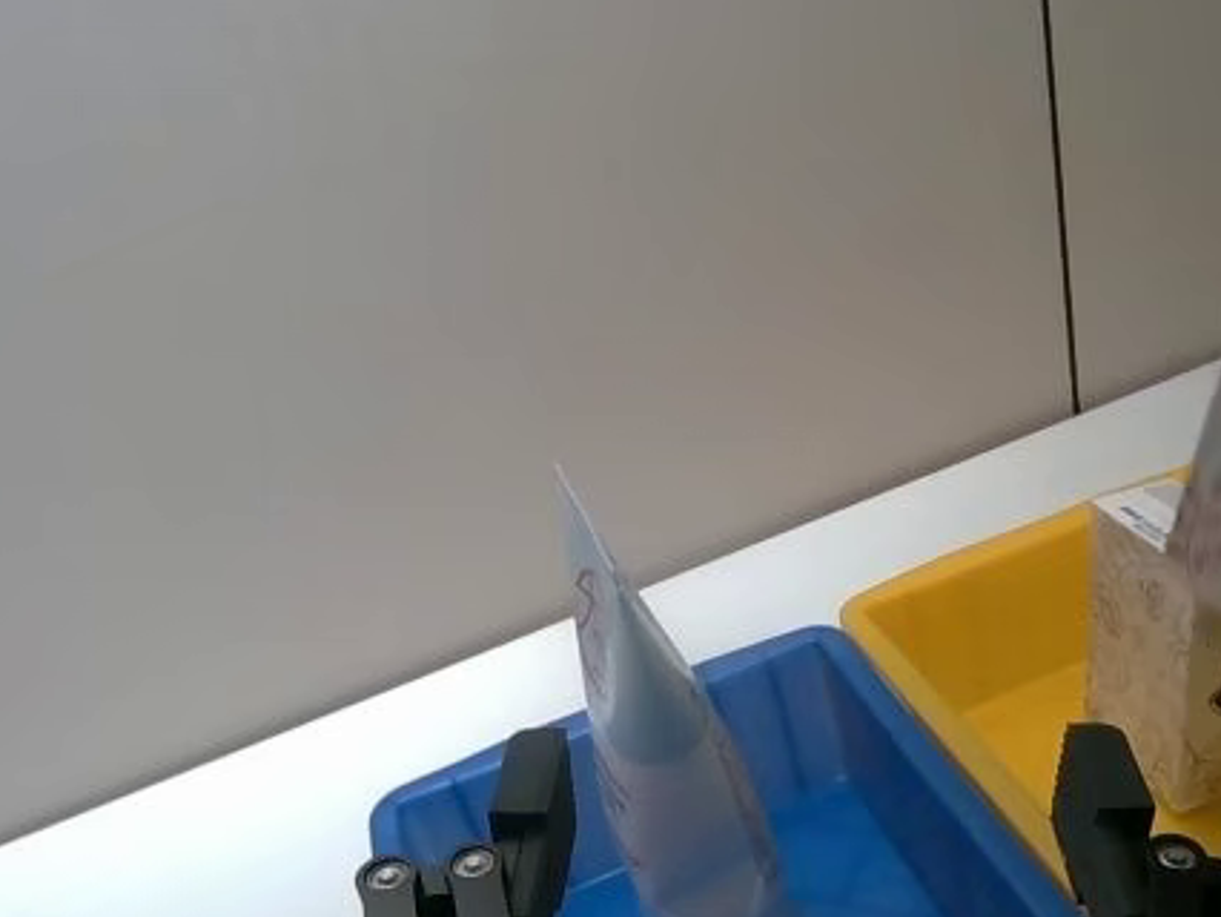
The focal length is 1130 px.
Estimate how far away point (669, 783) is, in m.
0.31
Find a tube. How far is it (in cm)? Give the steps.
Location: (649, 800)
Endpoints: (597, 751), (713, 708)
Span in pixels = √((713 − 597)² + (751 − 708)²) = 124 px
Actual span ≈ 3.5 cm
Depth = focal length × actual span / span in pixels = 1130 × 3.5 / 124 = 31.9 cm
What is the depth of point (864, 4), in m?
0.52
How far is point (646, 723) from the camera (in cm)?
30.4
